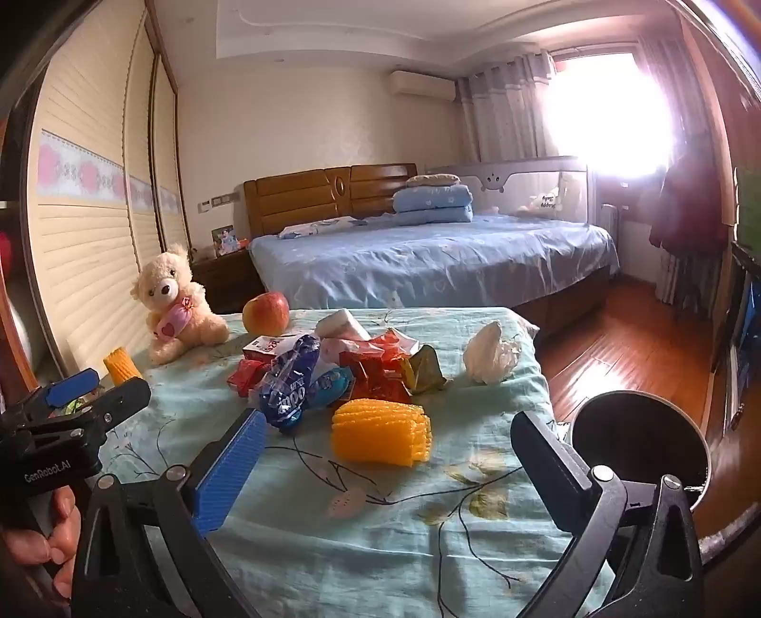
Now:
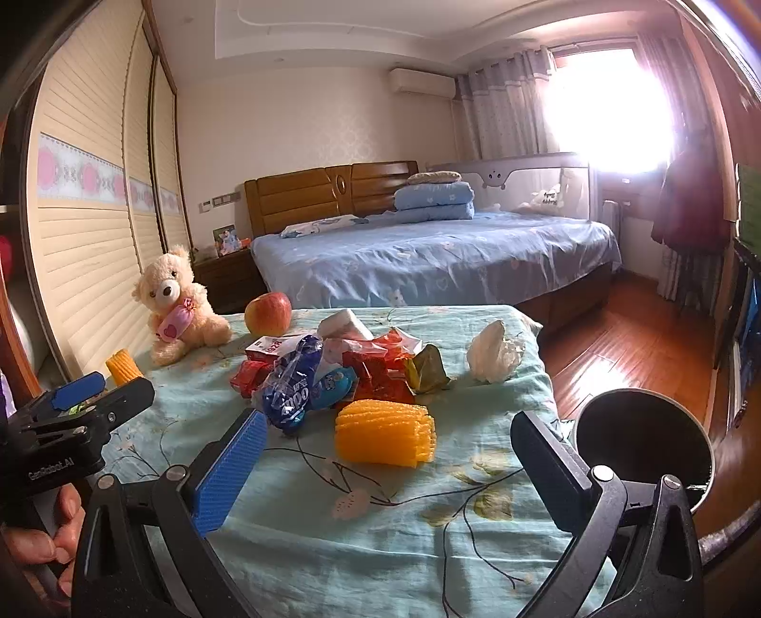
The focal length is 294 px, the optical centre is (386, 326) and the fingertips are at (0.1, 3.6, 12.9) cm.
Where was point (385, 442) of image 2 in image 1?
[381, 441]
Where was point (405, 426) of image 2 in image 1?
[401, 425]
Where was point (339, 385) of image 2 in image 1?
[336, 384]
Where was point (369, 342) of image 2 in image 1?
[366, 343]
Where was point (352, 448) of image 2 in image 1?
[348, 447]
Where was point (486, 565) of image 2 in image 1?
[482, 565]
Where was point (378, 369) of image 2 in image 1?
[375, 369]
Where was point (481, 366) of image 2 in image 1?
[477, 367]
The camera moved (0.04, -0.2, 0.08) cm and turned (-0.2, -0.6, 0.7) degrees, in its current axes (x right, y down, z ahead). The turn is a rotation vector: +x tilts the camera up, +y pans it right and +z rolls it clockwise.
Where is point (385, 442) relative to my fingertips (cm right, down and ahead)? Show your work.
Same point in image 1: (381, 441)
Lens distortion: small
Without the rotation = (381, 441) rotated by (0.2, 0.6, -0.7) degrees = (385, 440)
Shift in y = 440 - 442 = -2 px, too small to triangulate
Depth: about 20.6 cm
Right of the camera: about -0.1 cm
Down from the camera: about 8.7 cm
From the fingertips = (right, down, depth) - fingertips = (-0.1, 8.7, 20.6) - (0.1, 3.6, 12.9) = (-0.2, 5.1, 7.7) cm
Is that point where the fingertips would close? no
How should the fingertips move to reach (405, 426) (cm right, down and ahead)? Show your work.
Same point in image 1: (401, 425)
Lens distortion: small
Without the rotation = (401, 425) rotated by (0.2, 0.6, -0.7) degrees = (405, 424)
Shift in y = 424 - 426 = -2 px, too small to triangulate
Depth: about 20.8 cm
Right of the camera: about 1.4 cm
Down from the camera: about 7.4 cm
From the fingertips = (right, down, depth) - fingertips = (1.4, 7.4, 20.8) - (0.1, 3.6, 12.9) = (1.3, 3.8, 7.9) cm
Is that point where the fingertips would close? no
